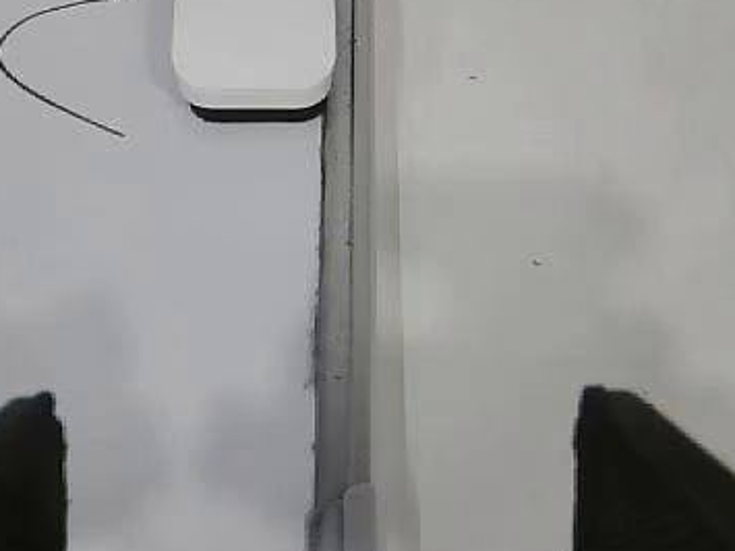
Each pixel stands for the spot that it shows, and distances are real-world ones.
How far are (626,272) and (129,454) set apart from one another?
18.6cm

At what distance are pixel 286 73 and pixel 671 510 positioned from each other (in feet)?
0.986

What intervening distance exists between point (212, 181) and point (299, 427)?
103 mm

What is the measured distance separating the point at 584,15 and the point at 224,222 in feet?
0.627

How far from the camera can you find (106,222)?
0.358 m

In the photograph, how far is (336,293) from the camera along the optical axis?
348 millimetres

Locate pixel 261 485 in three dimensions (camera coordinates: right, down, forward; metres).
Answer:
(-0.032, 0.064, 0.309)

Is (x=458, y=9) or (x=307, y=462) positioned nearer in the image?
(x=307, y=462)

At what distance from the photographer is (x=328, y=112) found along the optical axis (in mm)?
392

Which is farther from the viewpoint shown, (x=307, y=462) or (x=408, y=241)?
(x=408, y=241)

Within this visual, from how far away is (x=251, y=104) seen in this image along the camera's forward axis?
14.84 inches

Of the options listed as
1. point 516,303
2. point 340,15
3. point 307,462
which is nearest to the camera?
point 307,462

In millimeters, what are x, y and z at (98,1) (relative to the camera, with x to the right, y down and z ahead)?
(-113, -115, 420)

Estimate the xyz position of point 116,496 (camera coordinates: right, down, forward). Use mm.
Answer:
(-75, 66, 305)

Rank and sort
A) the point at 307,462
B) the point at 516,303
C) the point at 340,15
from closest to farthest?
the point at 307,462, the point at 516,303, the point at 340,15

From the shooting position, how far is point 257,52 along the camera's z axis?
0.378 m

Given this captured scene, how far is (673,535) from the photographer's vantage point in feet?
0.309

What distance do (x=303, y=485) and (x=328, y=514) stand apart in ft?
0.045

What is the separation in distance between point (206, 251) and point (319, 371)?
0.203 feet

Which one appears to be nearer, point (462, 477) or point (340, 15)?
point (462, 477)

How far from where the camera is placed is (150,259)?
35.0 centimetres

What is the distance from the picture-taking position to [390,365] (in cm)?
34.4

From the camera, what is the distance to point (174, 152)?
0.377 metres
